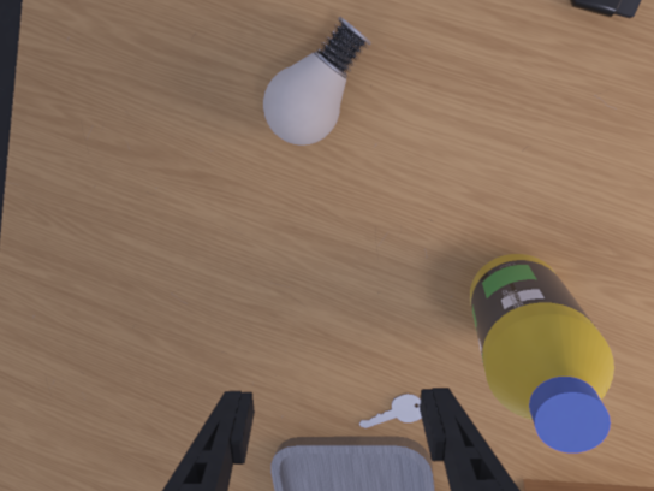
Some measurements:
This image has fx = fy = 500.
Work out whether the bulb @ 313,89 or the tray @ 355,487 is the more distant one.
I'd go with the tray.

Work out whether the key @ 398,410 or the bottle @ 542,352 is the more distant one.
I'd go with the key.

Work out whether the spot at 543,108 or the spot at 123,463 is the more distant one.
I'd go with the spot at 123,463.

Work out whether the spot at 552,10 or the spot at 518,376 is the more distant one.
I'd go with the spot at 552,10.

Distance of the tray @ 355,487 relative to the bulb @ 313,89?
About 32.4 cm.

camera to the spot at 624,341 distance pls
35.1 cm or so.

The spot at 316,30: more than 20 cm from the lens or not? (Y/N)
Y

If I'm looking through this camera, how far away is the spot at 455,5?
It's roughly 31.5 cm from the lens.

